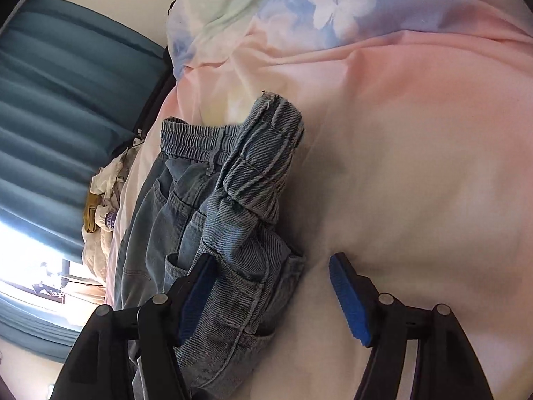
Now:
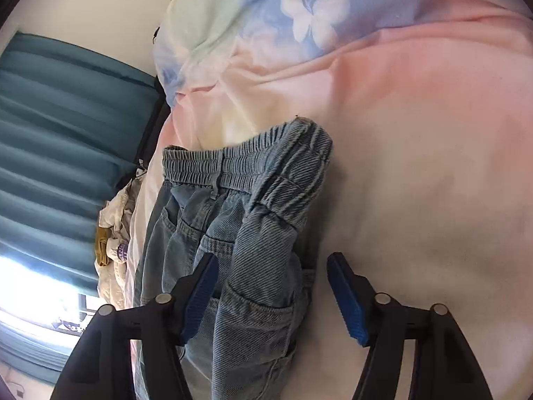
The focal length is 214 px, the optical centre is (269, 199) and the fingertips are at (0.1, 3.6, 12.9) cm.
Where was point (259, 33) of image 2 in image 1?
[278, 15]
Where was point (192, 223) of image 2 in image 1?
[183, 198]
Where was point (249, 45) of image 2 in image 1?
[265, 26]
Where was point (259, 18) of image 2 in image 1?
[281, 1]
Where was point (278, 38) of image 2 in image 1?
[297, 23]
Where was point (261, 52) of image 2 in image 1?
[276, 35]
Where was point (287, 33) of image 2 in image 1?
[307, 19]
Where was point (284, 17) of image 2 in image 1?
[306, 3]
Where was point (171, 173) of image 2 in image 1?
[168, 145]
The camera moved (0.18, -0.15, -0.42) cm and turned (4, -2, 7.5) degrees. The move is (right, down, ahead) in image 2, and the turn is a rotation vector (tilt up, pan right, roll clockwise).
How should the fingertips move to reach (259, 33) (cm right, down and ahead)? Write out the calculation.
In image 1: (278, 15)
Lens distortion: too large to triangulate
Depth by eye ≈ 19.0 cm
Right of the camera ≈ -1.2 cm
Down from the camera ≈ -19.0 cm
From the fingertips = (right, down, depth) − fingertips = (-1.2, -19.0, 19.0) − (0.1, 3.6, 12.9) = (-1.3, -22.6, 6.1) cm
Between the fingers? no
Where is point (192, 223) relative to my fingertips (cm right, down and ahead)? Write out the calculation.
In image 1: (183, 198)
Lens distortion: small
Corrected for the turn = (183, 198) rotated by (-4, 2, -7.5) degrees = (193, 223)
Shift in x = 193 − 192 = 1 px, too small to triangulate
Depth by eye ≈ 23.8 cm
Right of the camera ≈ -9.1 cm
Down from the camera ≈ 2.9 cm
From the fingertips = (right, down, depth) − fingertips = (-9.1, 2.9, 23.8) − (0.1, 3.6, 12.9) = (-9.2, -0.7, 10.9) cm
Between the fingers? no
